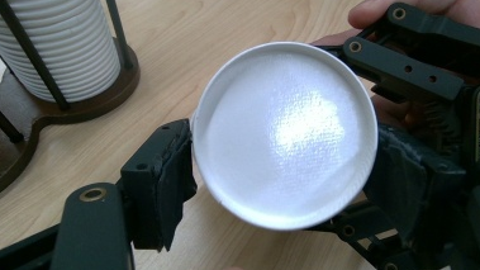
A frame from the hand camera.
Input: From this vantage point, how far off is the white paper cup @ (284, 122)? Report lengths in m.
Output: 0.092 m
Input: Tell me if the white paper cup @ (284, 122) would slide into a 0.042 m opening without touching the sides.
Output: No
